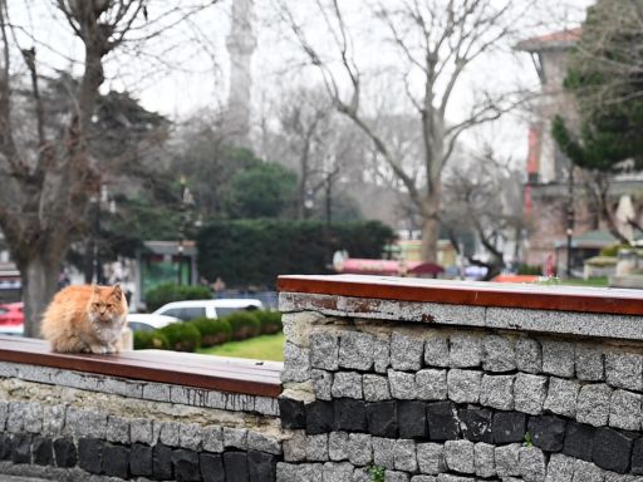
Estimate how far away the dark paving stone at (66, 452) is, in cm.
792.2
